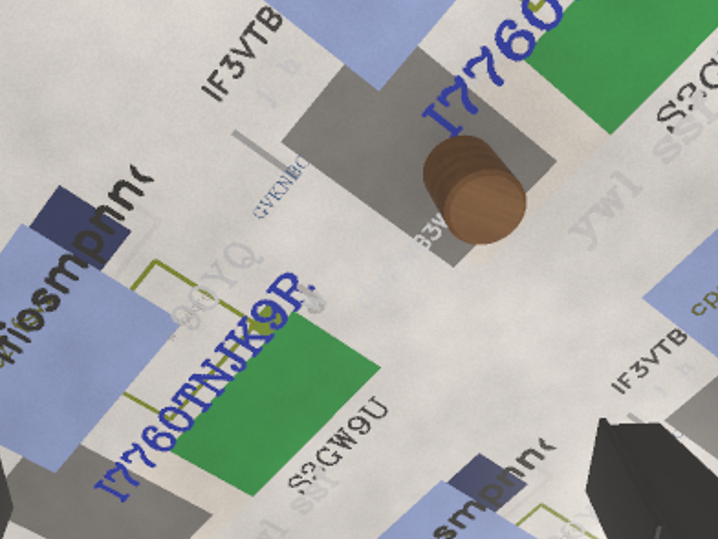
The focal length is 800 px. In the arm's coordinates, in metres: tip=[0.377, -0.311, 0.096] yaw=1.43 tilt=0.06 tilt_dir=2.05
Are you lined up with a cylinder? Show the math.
Cylinder: at (473, 189)
Going straight down, the gripper lands at: (259, 114)
Gap right in the image ≈ 0.056 m
Gap up in the image ≈ -0.014 m
Image right, in the arm's axes = (cos(yaw), sin(yaw)) = (cos(1.43), sin(1.43)) = (0.140, 0.990)
Image up, in the arm's axes = (-sin(yaw), cos(yaw)) = (-0.990, 0.140)
Move = gap right × image right + gap up × image up = 0.056 × (0.140, 0.990) + (-0.014) × (-0.990, 0.140) = (0.022, 0.053) m
New position = tip + move = (0.377, -0.311) + (0.022, 0.053) = (0.399, -0.258) m
Distance to move = √(0.022² + 0.053²) = 0.057 m
Lined up (within 0.02 m)? 0.057 ≥ 0.02, so no
